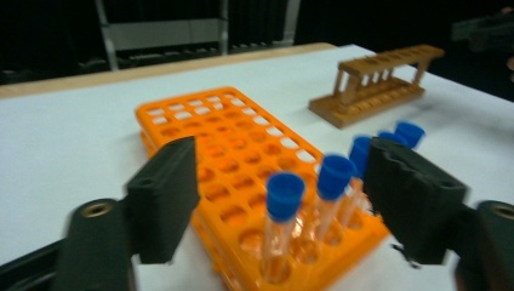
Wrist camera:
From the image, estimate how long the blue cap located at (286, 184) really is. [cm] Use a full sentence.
In the real world, the longest dimension of the blue cap located at (286, 184) is about 1.9 cm.
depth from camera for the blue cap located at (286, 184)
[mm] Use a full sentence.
From where the picture was taken, the blue cap located at (286, 184) is about 112 mm away.
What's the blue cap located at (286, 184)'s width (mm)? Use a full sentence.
The physical width of the blue cap located at (286, 184) comes out to 13 mm.
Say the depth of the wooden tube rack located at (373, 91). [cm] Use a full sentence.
The distance from the camera to the wooden tube rack located at (373, 91) is 45.2 cm.
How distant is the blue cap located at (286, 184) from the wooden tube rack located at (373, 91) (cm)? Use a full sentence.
In the real scene, the wooden tube rack located at (373, 91) and the blue cap located at (286, 184) are separated by 40.5 cm, point to point.
